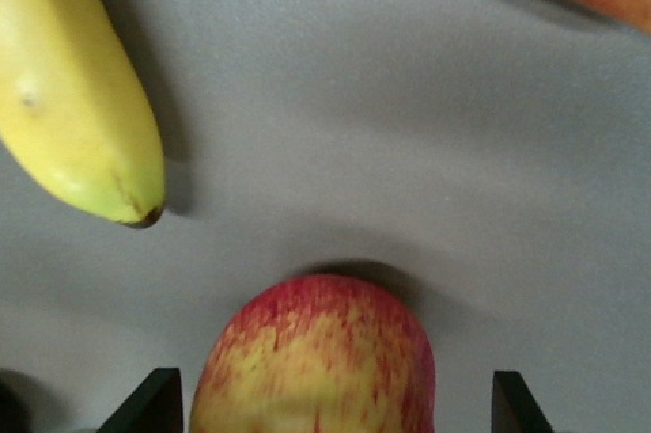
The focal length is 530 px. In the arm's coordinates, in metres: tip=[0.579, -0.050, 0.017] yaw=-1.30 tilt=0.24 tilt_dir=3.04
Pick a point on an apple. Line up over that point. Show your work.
Apple: at (313, 428)
Where the gripper would land: (336, 398)
Error right in the picture ≈ 0.002 m
Error up in the picture ≈ 0.024 m (measured in the arm's xy plane; from this camera angle, the point appears below the landing spot)
Picture right, in the arm's axes = (cos(yaw), sin(yaw)) = (cos(-1.30), sin(-1.30)) = (0.267, -0.964)
Picture up, in the arm's axes = (-sin(yaw), cos(yaw)) = (0.964, 0.267)
Move = error right × picture right + error up × picture up = 0.002 × (0.267, -0.964) + 0.024 × (0.964, 0.267) = (0.024, 0.004) m
New position = tip + move = (0.579, -0.050) + (0.024, 0.004) = (0.603, -0.046) m
Distance to move = √(0.024² + 0.004²) = 0.024 m
Lined up to begin with (within 0.02 m)? 0.024 ≥ 0.02, so no
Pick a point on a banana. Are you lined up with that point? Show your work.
Banana: at (22, 30)
Where the gripper would land: (336, 398)
Error right in the picture ≈ -0.070 m
Error up in the picture ≈ 0.112 m
Picture right, in the arm's axes = (cos(yaw), sin(yaw)) = (cos(-1.30), sin(-1.30)) = (0.267, -0.964)
Picture up, in the arm's axes = (-sin(yaw), cos(yaw)) = (0.964, 0.267)
Move = error right × picture right + error up × picture up = -0.070 × (0.267, -0.964) + 0.112 × (0.964, 0.267) = (0.089, 0.097) m
New position = tip + move = (0.579, -0.050) + (0.089, 0.097) = (0.668, 0.047) m
Distance to move = √(0.089² + 0.097²) = 0.132 m
Lined up (within 0.02 m)? 0.132 ≥ 0.02, so no
